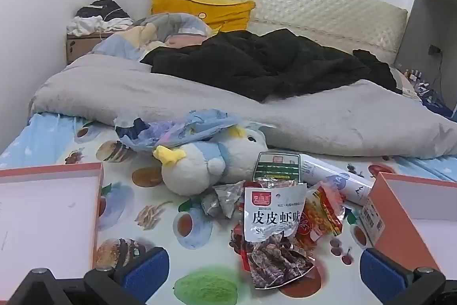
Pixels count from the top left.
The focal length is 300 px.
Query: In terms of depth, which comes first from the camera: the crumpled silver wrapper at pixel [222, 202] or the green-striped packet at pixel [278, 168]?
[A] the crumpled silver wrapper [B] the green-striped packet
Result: [A] the crumpled silver wrapper
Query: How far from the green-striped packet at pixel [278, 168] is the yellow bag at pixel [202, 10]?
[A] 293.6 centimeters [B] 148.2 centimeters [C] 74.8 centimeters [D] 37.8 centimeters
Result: [B] 148.2 centimeters
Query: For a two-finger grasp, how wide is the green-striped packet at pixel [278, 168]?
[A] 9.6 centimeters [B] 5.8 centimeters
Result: [B] 5.8 centimeters
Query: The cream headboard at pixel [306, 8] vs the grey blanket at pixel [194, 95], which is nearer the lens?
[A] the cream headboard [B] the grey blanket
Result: [B] the grey blanket
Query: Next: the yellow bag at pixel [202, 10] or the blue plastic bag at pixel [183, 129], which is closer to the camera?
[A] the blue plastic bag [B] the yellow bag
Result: [A] the blue plastic bag
